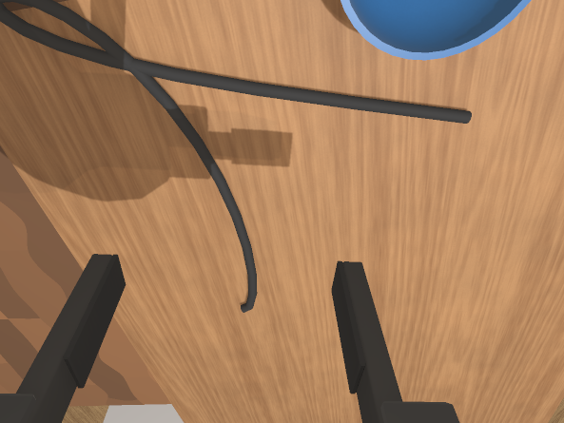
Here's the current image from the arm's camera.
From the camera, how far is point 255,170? 22.8 cm
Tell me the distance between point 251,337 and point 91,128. 22.3 cm
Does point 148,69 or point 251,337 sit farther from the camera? Point 251,337
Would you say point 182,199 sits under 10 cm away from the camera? Nope
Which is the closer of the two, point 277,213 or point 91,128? Point 91,128
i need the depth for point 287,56 18.6 cm
